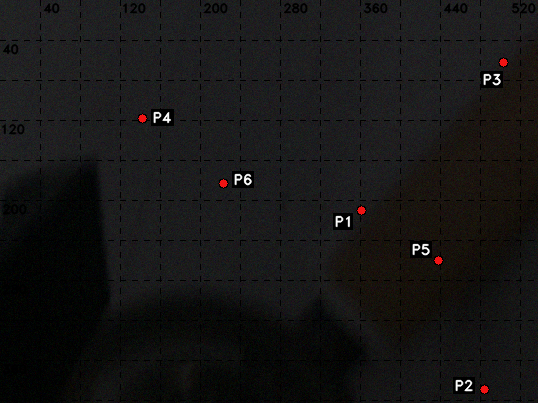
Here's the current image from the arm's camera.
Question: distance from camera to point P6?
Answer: ~14.8 centimetres

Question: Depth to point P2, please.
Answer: ~13.8 centimetres

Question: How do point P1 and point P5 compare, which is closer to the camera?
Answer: point P5

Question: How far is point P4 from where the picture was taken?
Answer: ~15.2 centimetres

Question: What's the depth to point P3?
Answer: ~13.6 centimetres

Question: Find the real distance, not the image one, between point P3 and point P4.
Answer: ~8.0 centimetres

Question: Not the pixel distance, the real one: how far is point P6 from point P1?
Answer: ~3.1 centimetres

